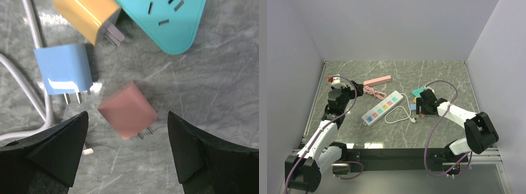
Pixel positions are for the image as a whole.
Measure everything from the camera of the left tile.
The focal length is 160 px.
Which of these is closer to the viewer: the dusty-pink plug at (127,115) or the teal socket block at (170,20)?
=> teal socket block
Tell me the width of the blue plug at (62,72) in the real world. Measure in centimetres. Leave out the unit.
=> 4.3
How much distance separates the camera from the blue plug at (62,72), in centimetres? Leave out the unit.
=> 13.8
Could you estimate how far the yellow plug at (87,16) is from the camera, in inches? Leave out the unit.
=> 4.2
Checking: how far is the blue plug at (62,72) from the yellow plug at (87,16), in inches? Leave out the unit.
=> 2.2
